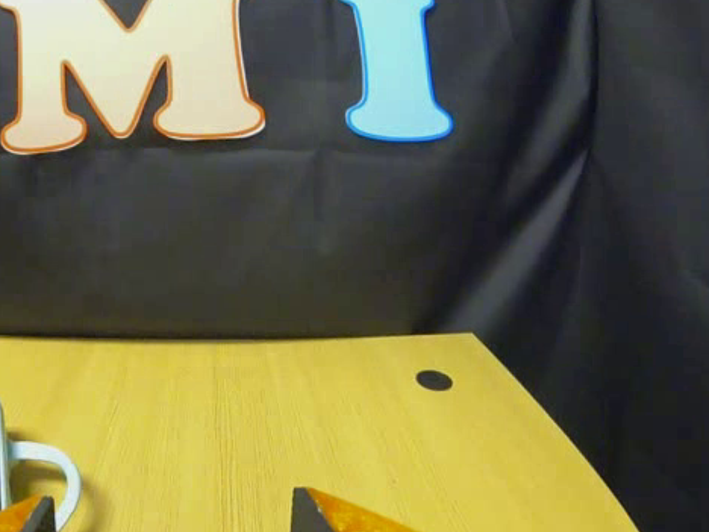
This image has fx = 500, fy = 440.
How far away from the viewer does the spot at (108, 231) sit?
Options: 274 mm | 586 mm | 2674 mm | 1251 mm
Answer: 586 mm
dist the spot at (459, 531) to the spot at (206, 147)?
Options: 919 mm | 379 mm | 243 mm | 590 mm
Answer: 590 mm
Which is the more faraway one, the spot at (55, 53) or the spot at (459, 531)?
Options: the spot at (55, 53) | the spot at (459, 531)
Answer: the spot at (55, 53)
What's the camera's distance to the spot at (355, 352)?
Options: 347 mm | 729 mm
Answer: 729 mm
Tell me how far into the scene the spot at (359, 487) sits, measured from the camera.
Options: 455 mm | 874 mm
Answer: 455 mm
Which one is farther, camera-wise: the spot at (408, 464) or the spot at (206, 147)?
Options: the spot at (408, 464) | the spot at (206, 147)
Answer: the spot at (206, 147)
